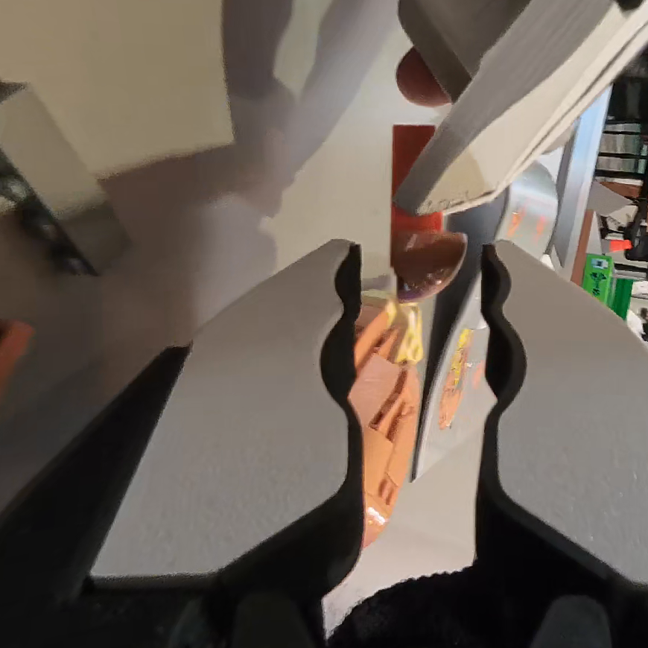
nearer item, the surface at (310,230) vs the surface at (470,268) ... surface at (310,230)
the surface at (121,88) distance from the surface at (54,629) (mm) ... 92
camera distance difference the surface at (459,551) vs the surface at (41,354) (mm) ... 295
the surface at (54,629) z distance from camera (mm) ... 66
3D distance between the surface at (310,230) and the surface at (470,268) (mm) ... 144
the surface at (121,88) depth (mm) ... 118
